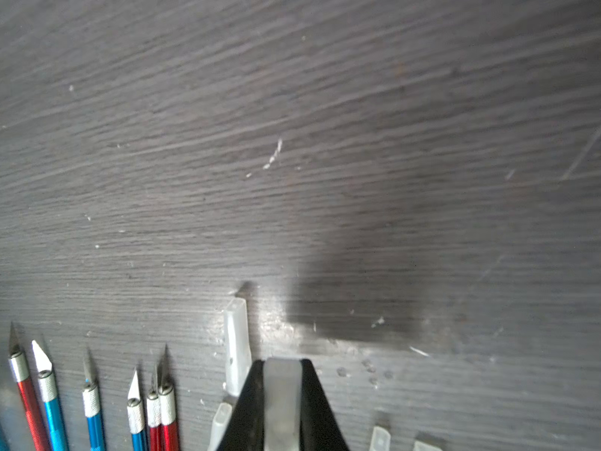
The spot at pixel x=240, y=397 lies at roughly 7.3 centimeters from the camera.
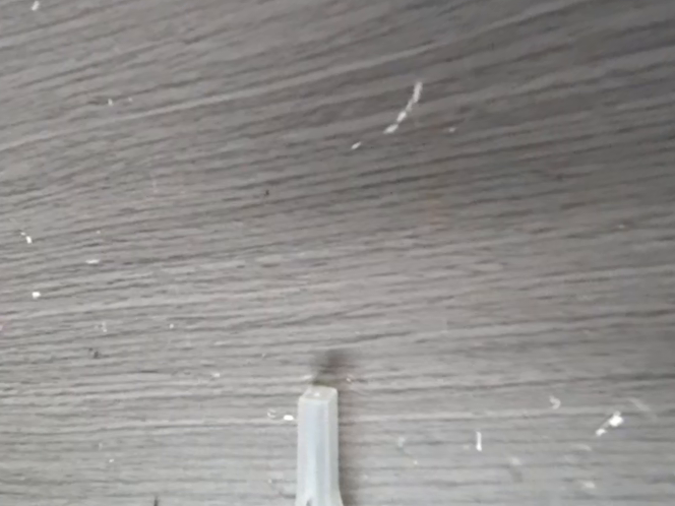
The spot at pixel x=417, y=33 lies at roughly 14.8 centimeters from the camera.
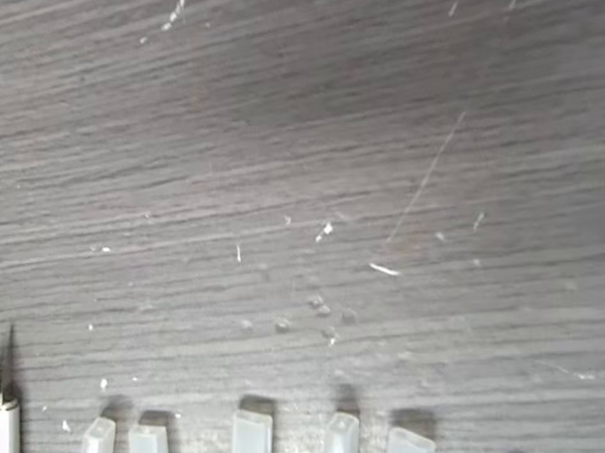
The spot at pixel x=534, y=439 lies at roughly 15.7 centimeters from the camera.
